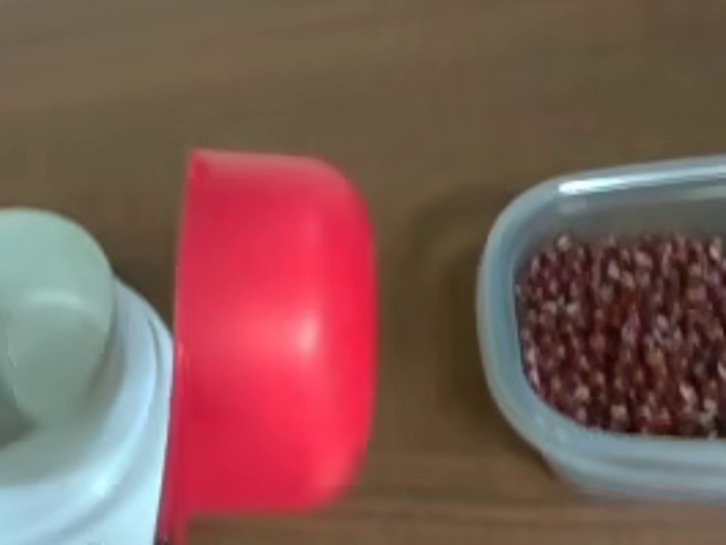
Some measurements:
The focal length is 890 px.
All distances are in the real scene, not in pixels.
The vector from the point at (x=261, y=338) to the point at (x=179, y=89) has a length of 453 millimetres.
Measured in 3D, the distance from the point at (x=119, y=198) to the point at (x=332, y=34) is 162 millimetres.
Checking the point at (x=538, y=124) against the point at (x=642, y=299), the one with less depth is the point at (x=642, y=299).
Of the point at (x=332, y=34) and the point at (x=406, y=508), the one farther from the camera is the point at (x=332, y=34).
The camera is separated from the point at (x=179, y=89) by 524 millimetres.
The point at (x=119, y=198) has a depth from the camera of 478 millimetres.
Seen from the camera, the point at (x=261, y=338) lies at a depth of 98 millimetres.
